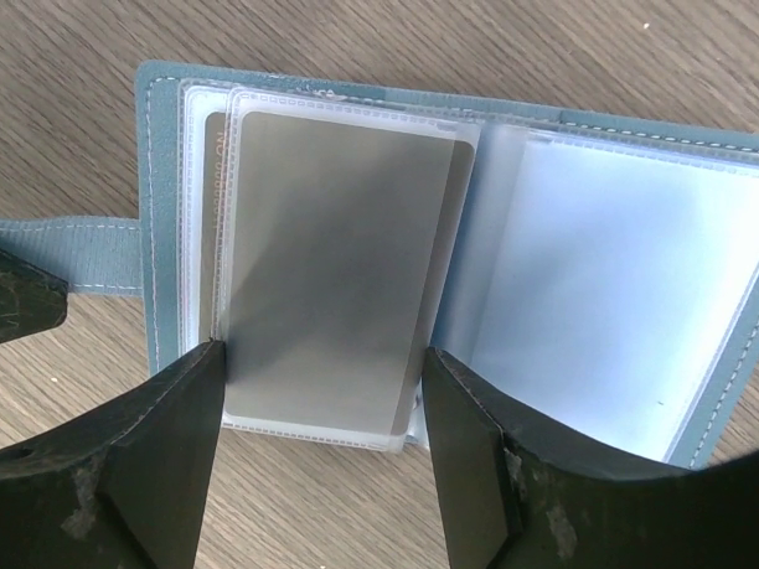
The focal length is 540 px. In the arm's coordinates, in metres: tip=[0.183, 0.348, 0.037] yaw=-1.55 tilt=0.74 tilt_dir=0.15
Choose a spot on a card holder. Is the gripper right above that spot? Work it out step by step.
Card holder: at (643, 223)
Going straight down, the gripper lands at: (319, 360)
Gap right in the image ≈ 0.081 m
Gap up in the image ≈ 0.037 m
Image right, in the arm's axes = (cos(yaw), sin(yaw)) = (cos(-1.55), sin(-1.55)) = (0.021, -1.000)
Image up, in the arm's axes = (-sin(yaw), cos(yaw)) = (1.000, 0.021)
Move = gap right × image right + gap up × image up = 0.081 × (0.021, -1.000) + 0.037 × (1.000, 0.021) = (0.039, -0.080) m
New position = tip + move = (0.183, 0.348) + (0.039, -0.080) = (0.222, 0.268) m
Distance to move = √(0.039² + (-0.080)²) = 0.089 m
Lined up (within 0.02 m)? 0.089 ≥ 0.02, so no
